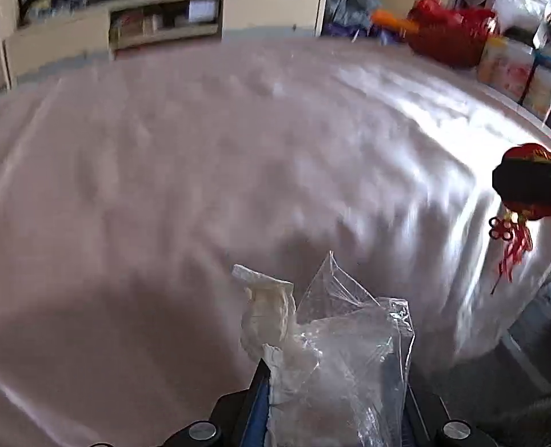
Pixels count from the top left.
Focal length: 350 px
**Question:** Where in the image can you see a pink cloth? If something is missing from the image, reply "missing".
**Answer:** <130, 183>

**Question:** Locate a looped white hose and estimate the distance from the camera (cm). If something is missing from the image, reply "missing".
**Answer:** missing

